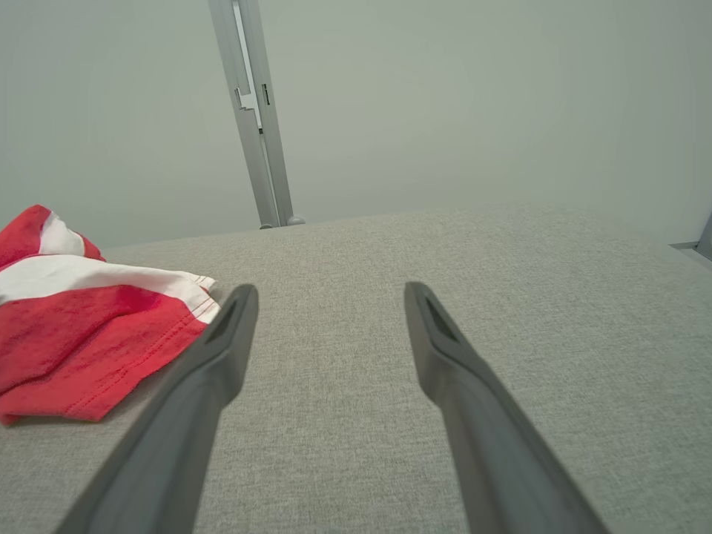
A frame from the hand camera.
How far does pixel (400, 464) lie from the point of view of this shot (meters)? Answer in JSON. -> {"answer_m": 0.191}
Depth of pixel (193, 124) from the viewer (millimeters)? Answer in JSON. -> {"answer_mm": 646}
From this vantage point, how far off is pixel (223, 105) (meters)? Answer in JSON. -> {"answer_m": 0.638}
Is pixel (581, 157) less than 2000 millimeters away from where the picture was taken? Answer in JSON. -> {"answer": true}
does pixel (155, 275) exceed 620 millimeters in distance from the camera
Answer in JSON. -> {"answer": false}
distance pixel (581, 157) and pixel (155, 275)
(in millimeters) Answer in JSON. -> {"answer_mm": 826}
